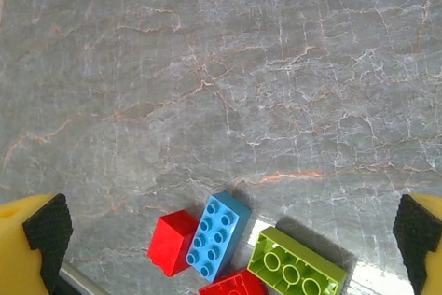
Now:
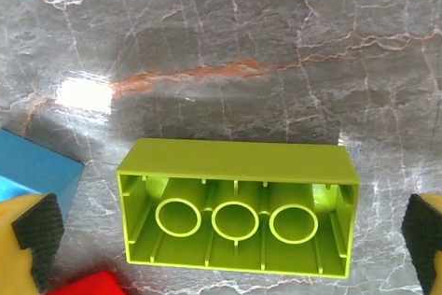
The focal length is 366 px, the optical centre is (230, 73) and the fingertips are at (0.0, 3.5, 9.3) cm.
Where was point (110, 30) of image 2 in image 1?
[267, 155]
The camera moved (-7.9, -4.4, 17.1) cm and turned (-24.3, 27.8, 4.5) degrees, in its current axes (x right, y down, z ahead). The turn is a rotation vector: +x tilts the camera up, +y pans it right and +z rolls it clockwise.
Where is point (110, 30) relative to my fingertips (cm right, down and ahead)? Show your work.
In image 1: (267, 155)
Lens distortion: small
With the camera's turn undone = (267, 155) rotated by (24.3, -27.8, -4.5) degrees = (80, -1)
Disparity in y = -1 - 30 = -31 px
Pixels from centre = -1 - 73 = -74 px
Depth = (focal length * move down - pixels from centre * move ahead) / disparity = (366 * (-4.4) - (-74) * 17.1) / (-31) = (-1610.4 - (-1265.4)) / (-31) = -345 / (-31) = 11.1 cm
Right of the camera = (x - centre x) * depth / focal length = (110 - 230) * 11.1 / 366 = -3.6 cm
Down from the camera = (y - centre y) * depth / focal length = (30 - 73) * 11.1 / 366 = -1.3 cm
From the fingertips = (right, down, depth) - fingertips = (-3.6, -1.3, 11.1) - (0.0, 3.5, 9.3) = (-3.6, -4.8, 1.8) cm
Between the fingers? no
